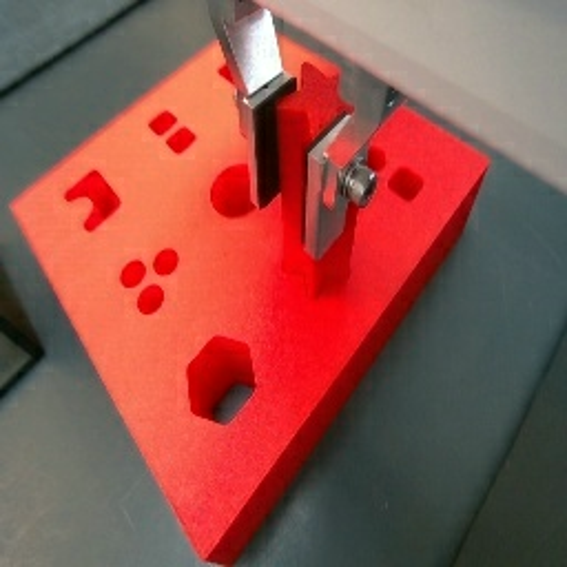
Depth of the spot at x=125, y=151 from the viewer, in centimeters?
25.0 cm.
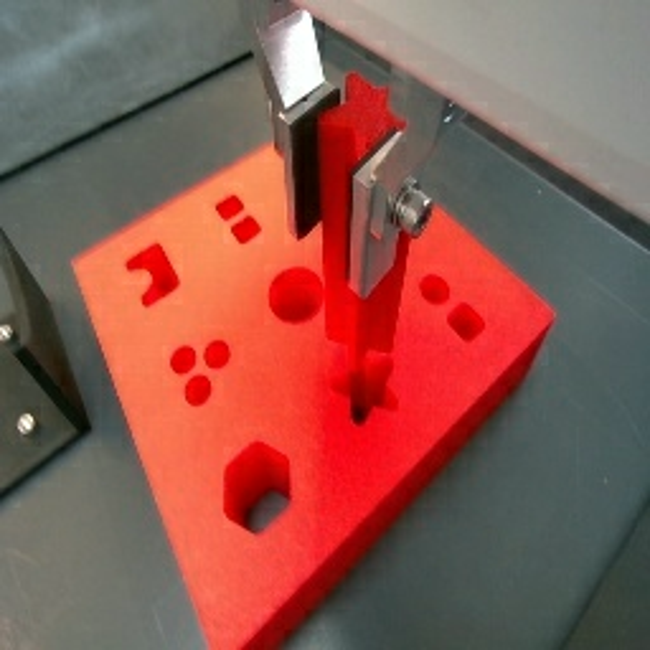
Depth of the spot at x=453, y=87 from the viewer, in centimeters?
7.1 cm.
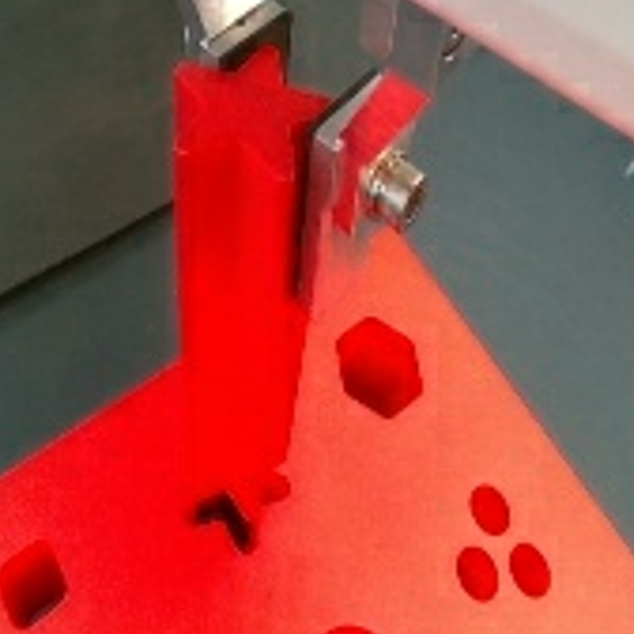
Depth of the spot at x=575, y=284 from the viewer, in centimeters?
35.6 cm.
